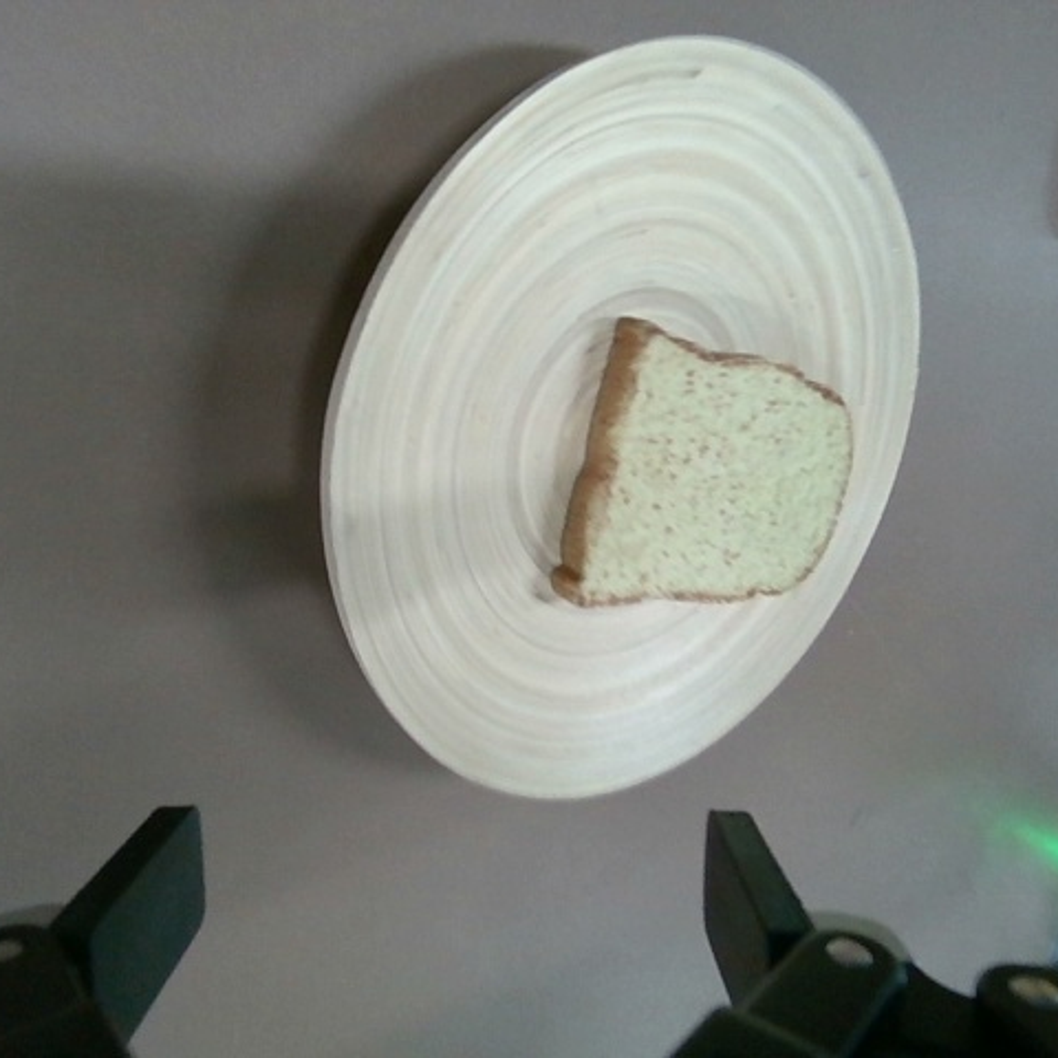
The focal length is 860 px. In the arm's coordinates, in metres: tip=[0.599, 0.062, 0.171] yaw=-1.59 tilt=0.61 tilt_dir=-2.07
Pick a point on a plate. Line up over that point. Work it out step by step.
Plate: at (457, 439)
Where the gripper would land: (222, 577)
Gap right in the image ≈ 0.086 m
Gap up in the image ≈ 0.042 m
Image right, in the arm's axes = (cos(yaw), sin(yaw)) = (cos(-1.59), sin(-1.59)) = (-0.019, -1.000)
Image up, in the arm's axes = (-sin(yaw), cos(yaw)) = (1.000, -0.019)
Move = gap right * image right + gap up * image up = 0.086 * (-0.019, -1.000) + 0.042 * (1.000, -0.019) = (0.040, -0.087) m
Target = tip + move = (0.599, 0.062) + (0.040, -0.087) = (0.639, -0.025) m
Length of the move = sqrt(0.040^2 + (-0.087)^2) = 0.096 m
Lined up already (within 0.02 m)? 0.096 >= 0.02, so no
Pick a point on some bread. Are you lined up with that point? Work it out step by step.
Bread: at (713, 466)
Where the gripper would land: (222, 577)
Gap right in the image ≈ 0.205 m
Gap up in the image ≈ 0.014 m
Image right, in the arm's axes = (cos(yaw), sin(yaw)) = (cos(-1.59), sin(-1.59)) = (-0.019, -1.000)
Image up, in the arm's axes = (-sin(yaw), cos(yaw)) = (1.000, -0.019)
Move = gap right * image right + gap up * image up = 0.205 * (-0.019, -1.000) + 0.014 * (1.000, -0.019) = (0.010, -0.205) m
Target = tip + move = (0.599, 0.062) + (0.010, -0.205) = (0.609, -0.143) m
Length of the move = sqrt(0.010^2 + (-0.205)^2) = 0.205 m
Lined up (within 0.02 m)? 0.205 >= 0.02, so no
